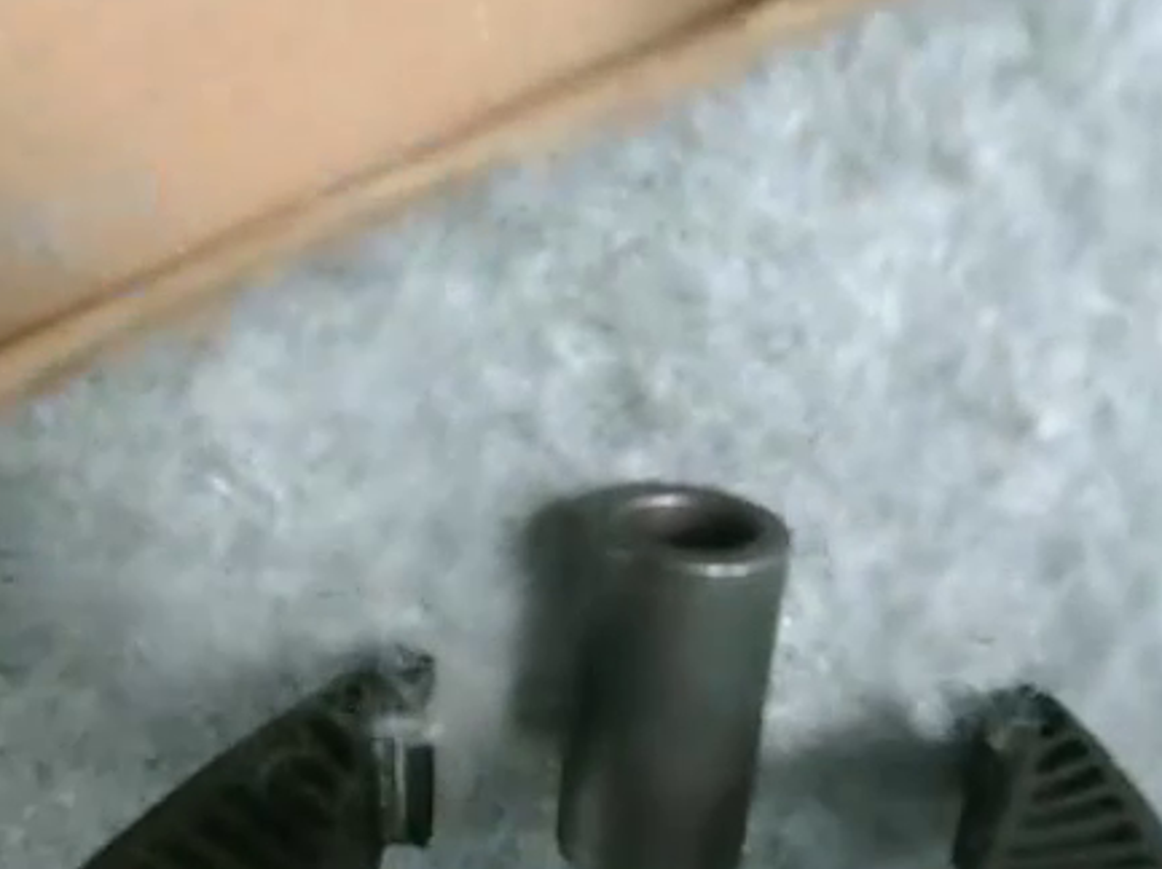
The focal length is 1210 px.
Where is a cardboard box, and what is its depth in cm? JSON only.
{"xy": [1, 84], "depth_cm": 10.0}
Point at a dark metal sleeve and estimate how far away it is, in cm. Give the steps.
Location: (682, 580)
Opposite edges: (578, 687), (762, 699)
Size in the image = sqrt((762 - 578)**2 + (699 - 687)**2) = 184 px
Actual size ~ 1.6 cm
Depth = focal length * actual size / size in the image = 1210 * 1.6 / 184 = 10.5 cm
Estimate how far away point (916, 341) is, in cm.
10.0
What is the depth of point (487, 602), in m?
0.114
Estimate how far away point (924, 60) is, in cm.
9.2
